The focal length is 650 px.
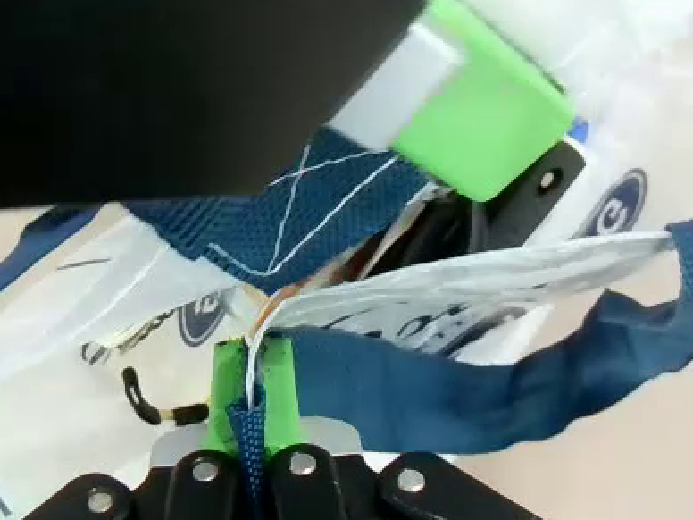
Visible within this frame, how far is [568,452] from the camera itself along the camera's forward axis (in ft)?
1.154

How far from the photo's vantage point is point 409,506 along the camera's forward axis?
0.097 meters

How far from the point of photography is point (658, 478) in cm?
35.2

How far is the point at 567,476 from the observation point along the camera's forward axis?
0.354 metres

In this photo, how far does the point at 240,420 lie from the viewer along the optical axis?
0.120 metres

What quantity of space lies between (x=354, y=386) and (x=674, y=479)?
300mm

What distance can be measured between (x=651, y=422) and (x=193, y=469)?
1.075 ft

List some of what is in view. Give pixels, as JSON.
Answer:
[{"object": "navy strap", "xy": [486, 381]}]

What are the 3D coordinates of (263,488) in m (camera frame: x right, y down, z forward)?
(-0.014, 0.041, 0.110)

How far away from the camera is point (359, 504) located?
103 mm

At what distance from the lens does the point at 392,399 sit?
16.2cm

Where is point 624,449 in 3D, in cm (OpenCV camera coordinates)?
(16.8, 11.2, 35.1)

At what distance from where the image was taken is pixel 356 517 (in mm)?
101
